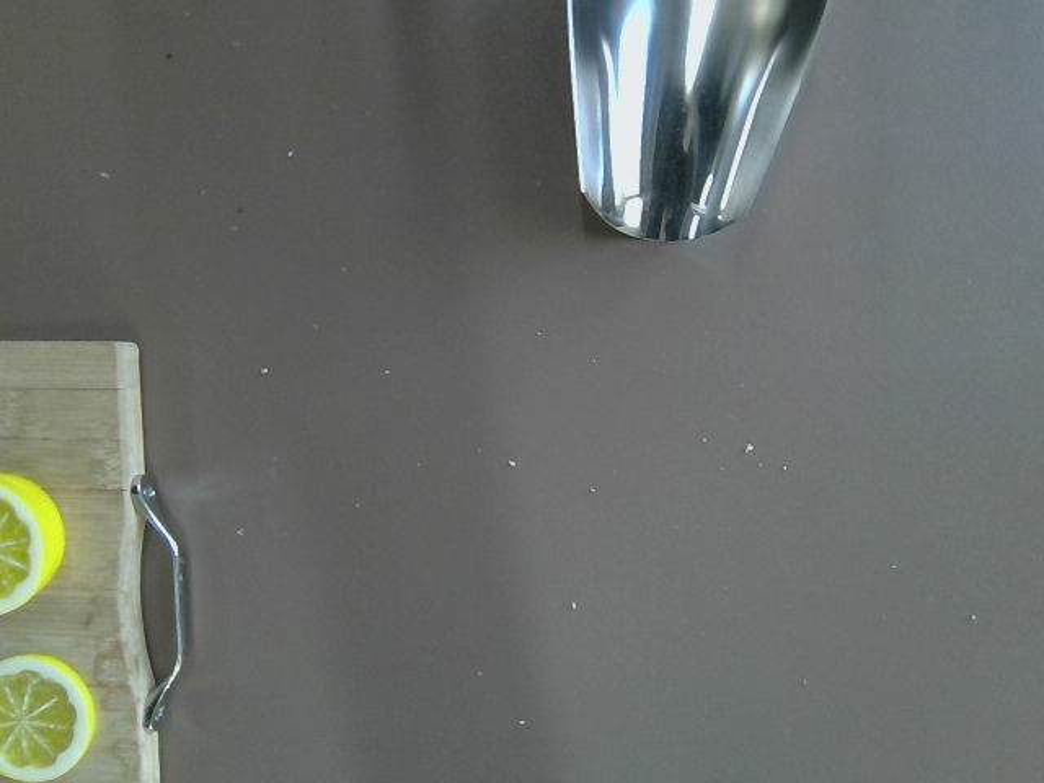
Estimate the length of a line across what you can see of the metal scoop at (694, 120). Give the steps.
Real size ≈ 8.0 cm
Edge pixels: (576, 120), (785, 120)
Size in the image = 785 - 576 = 209 px
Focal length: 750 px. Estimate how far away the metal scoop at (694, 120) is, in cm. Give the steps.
Depth = focal length · real size / size in the image = 750 · 8.0 / 209 = 28.7 cm
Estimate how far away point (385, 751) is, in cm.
34.9
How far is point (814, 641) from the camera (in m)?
0.330
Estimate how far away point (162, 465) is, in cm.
34.5
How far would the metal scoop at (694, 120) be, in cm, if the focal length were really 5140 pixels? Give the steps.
Depth = focal length · real size / size in the image = 5140 · 8.0 / 209 = 196.7 cm
